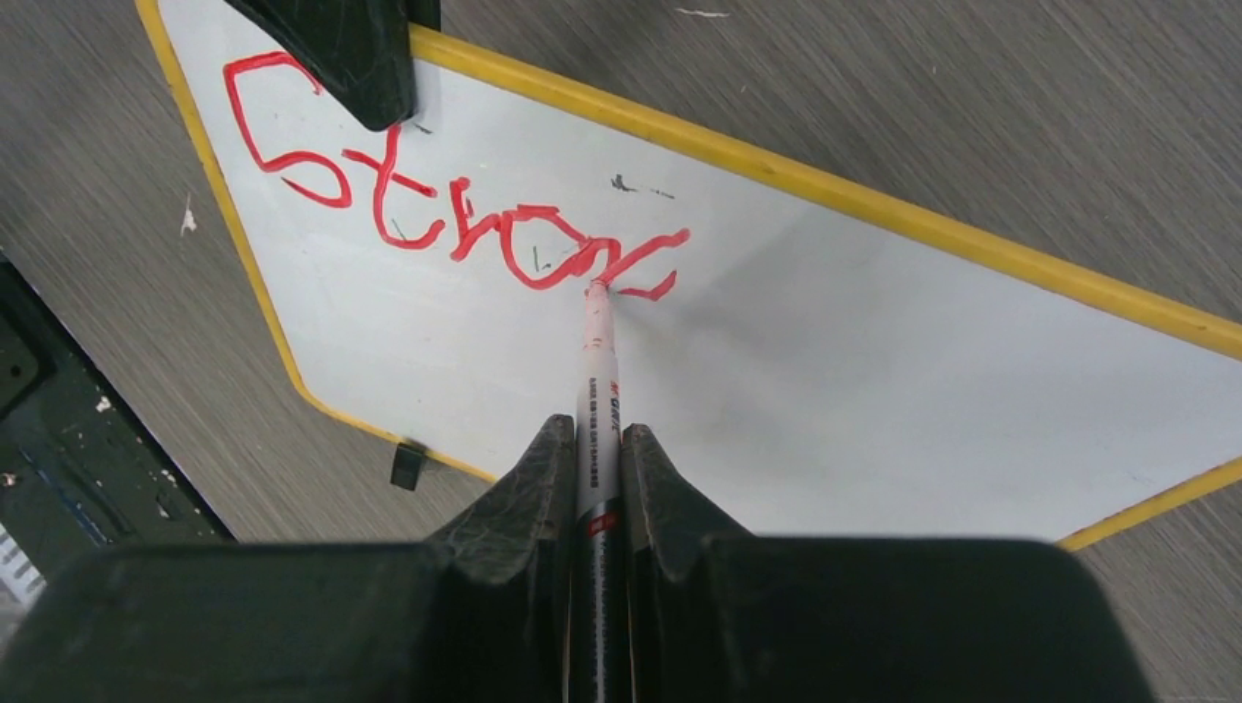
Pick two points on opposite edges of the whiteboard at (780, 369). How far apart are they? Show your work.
Physical size ≈ 29.3 cm
Opposite edges: (205, 162), (1143, 500)
Size in the image = √((1143 - 205)² + (500 - 162)²) = 997 px
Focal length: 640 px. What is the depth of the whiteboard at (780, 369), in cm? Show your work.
Distance from the camera = focal length · physical size / size in the image = 640 · 29.3 / 997 = 18.8 cm
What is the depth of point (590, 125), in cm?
14.2
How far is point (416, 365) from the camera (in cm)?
24.7
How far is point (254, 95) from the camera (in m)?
0.169
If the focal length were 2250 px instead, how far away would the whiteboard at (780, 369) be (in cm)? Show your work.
Distance from the camera = focal length · physical size / size in the image = 2250 · 29.3 / 997 = 66.1 cm
